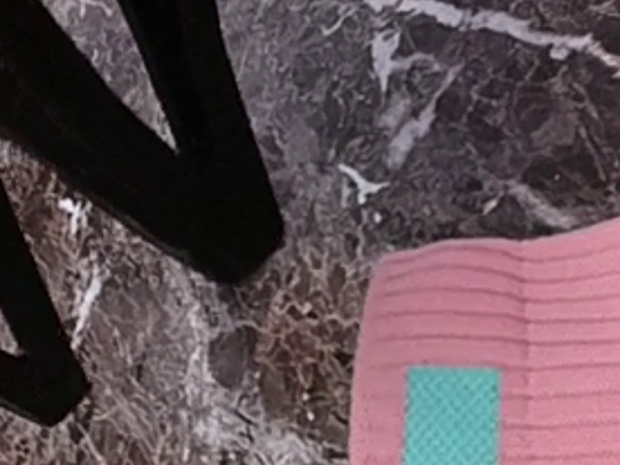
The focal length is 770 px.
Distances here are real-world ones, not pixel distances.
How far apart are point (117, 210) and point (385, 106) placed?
0.096m

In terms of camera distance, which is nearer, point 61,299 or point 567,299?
point 567,299

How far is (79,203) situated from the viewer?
27.4cm

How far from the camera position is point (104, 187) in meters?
0.097

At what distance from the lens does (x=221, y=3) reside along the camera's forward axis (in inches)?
10.38

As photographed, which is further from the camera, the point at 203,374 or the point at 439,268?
the point at 203,374

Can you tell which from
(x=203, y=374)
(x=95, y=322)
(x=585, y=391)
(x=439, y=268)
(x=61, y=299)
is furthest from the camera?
(x=61, y=299)

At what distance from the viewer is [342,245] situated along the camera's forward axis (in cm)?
17.1

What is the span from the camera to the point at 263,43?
230 millimetres

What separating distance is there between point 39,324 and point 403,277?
81 millimetres

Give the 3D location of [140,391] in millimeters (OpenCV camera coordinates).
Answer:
(-46, 42, 201)

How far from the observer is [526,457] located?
10.5 centimetres

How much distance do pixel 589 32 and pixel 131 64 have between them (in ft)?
0.643

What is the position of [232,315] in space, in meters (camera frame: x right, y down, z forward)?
(-0.019, 0.020, 0.187)

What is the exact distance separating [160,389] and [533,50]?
0.406 ft

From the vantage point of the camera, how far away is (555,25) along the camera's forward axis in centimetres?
15.4

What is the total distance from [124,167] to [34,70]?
0.057 ft

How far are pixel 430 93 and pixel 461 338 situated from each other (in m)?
0.070

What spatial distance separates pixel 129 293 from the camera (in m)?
0.225

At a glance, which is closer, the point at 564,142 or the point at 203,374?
the point at 564,142

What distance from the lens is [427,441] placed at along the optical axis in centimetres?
11.3

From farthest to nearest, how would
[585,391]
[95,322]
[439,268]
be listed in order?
[95,322] → [439,268] → [585,391]

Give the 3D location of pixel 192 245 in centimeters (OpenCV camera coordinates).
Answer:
(-1.6, 0.2, 10.4)
